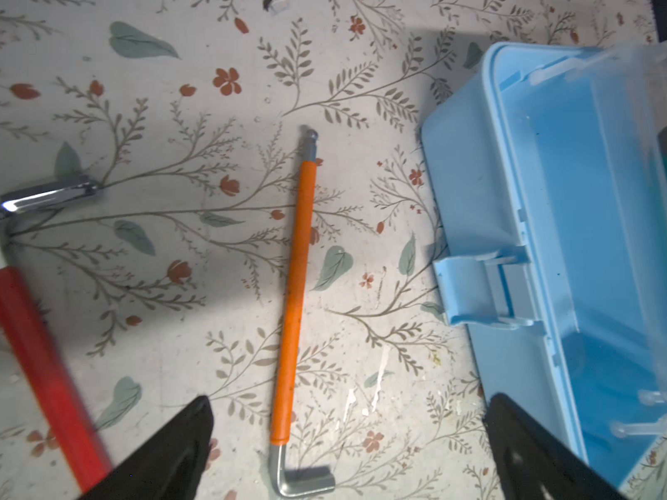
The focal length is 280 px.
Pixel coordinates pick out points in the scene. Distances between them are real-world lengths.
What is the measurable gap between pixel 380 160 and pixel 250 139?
0.092m

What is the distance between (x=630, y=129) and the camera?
0.170 metres

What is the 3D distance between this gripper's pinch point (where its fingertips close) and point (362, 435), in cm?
11.6

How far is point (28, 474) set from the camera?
5.34 inches

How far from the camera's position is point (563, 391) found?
0.154m

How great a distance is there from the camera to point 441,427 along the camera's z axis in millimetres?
210

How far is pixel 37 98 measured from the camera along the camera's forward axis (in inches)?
5.73

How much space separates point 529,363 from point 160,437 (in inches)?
7.61

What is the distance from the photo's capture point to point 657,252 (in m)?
0.174

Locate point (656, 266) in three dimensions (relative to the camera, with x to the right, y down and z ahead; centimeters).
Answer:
(21.7, 1.0, 17.5)

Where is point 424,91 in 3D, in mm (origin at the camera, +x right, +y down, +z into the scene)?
(75, -122, 227)

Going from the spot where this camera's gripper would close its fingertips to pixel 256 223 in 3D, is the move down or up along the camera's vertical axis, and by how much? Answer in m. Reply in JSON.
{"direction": "up", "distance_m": 0.066}

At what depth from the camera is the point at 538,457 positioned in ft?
0.220

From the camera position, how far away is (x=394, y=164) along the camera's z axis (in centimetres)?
21.2

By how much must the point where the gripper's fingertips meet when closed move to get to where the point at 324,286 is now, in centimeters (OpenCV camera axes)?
(-1.0, -2.8, 9.4)

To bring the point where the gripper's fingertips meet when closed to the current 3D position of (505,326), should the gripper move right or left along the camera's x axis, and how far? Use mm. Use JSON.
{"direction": "right", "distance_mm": 104}

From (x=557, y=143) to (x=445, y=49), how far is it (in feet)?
0.429

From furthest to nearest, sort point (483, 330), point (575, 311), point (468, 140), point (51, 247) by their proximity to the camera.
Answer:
point (575, 311) > point (483, 330) > point (468, 140) > point (51, 247)

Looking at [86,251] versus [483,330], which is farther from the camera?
[483,330]

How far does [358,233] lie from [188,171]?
110 mm

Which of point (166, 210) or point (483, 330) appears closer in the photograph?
point (166, 210)

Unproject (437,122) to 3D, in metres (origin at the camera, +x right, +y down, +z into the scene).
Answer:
(0.075, -0.085, 0.197)

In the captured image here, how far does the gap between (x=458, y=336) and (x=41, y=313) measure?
254 millimetres

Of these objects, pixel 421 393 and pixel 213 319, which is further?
pixel 421 393

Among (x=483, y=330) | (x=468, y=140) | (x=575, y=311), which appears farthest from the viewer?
(x=575, y=311)

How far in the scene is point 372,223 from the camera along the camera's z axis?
202 millimetres
